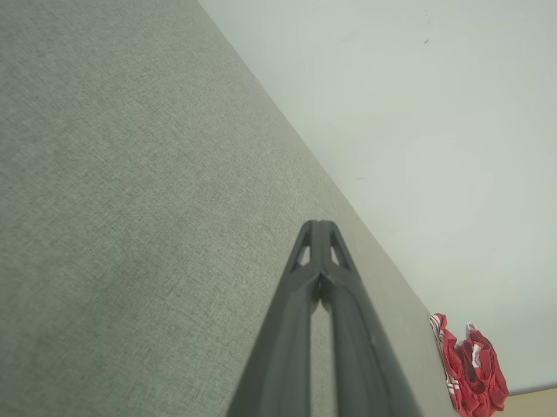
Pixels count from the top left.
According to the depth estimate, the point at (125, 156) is 18.1 cm from the camera.
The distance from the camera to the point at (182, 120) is 23.2 cm.
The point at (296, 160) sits 37.3 cm from the camera.
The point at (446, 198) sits 65.5 cm from the camera.
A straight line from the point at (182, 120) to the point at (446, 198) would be 65.0 cm long.
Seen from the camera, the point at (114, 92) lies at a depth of 19.5 cm.
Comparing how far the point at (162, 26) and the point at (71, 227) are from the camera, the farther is the point at (162, 26).
